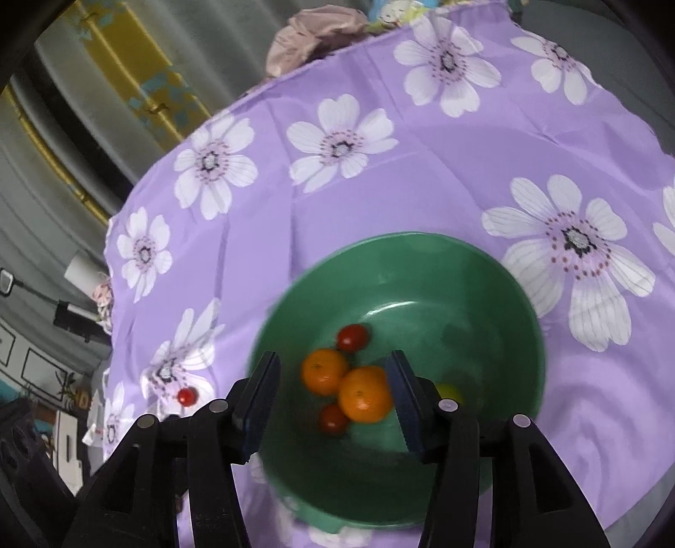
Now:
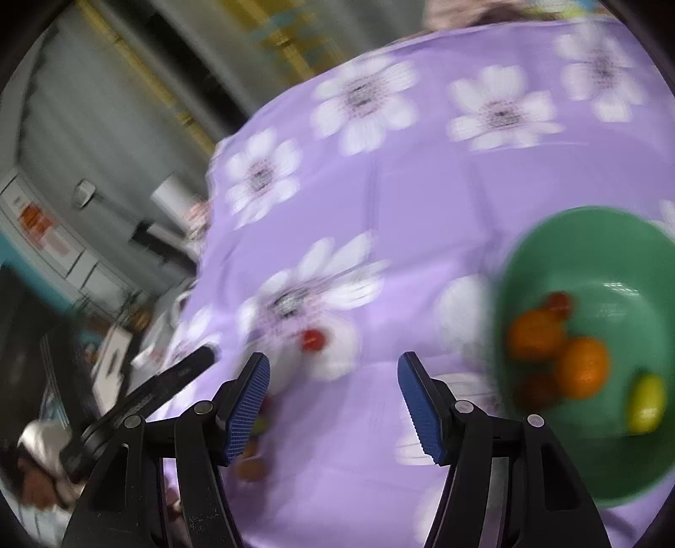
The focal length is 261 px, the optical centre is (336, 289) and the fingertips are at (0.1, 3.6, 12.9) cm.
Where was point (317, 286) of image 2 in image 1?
[182, 353]
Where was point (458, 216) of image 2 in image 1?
[275, 270]
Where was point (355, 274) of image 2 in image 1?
[204, 339]
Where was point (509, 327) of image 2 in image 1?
[299, 368]
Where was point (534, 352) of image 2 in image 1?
[322, 387]
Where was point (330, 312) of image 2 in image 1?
[191, 373]
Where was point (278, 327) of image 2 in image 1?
[164, 391]
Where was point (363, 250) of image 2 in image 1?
[212, 316]
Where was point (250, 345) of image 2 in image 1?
[149, 408]
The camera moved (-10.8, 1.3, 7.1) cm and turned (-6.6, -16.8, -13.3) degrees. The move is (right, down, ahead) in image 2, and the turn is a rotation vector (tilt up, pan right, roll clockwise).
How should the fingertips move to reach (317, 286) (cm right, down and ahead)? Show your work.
Same point in image 1: (182, 353)
Lens distortion: too large to triangulate
Depth ≈ 31.5 cm
Right of the camera = (x − centre x) × depth / focal length = (317 − 336) × 31.5 / 261 = -2.3 cm
Down from the camera = (y − centre y) × depth / focal length = (286 − 289) × 31.5 / 261 = -0.4 cm
Offset = (right, down, depth) − fingertips = (-2.3, -0.4, 31.5) − (0.1, 3.6, 12.9) = (-2.4, -4.0, 18.6) cm
Would the fingertips close on that exact spot? no
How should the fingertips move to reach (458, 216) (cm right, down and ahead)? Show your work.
Same point in image 1: (275, 270)
Lens distortion: too large to triangulate
Depth ≈ 27.0 cm
Right of the camera ≈ 14.0 cm
Down from the camera ≈ -8.4 cm
Offset = (right, down, depth) − fingertips = (14.0, -8.4, 27.0) − (0.1, 3.6, 12.9) = (13.9, -12.0, 14.1) cm
Would the fingertips close on that exact spot? no
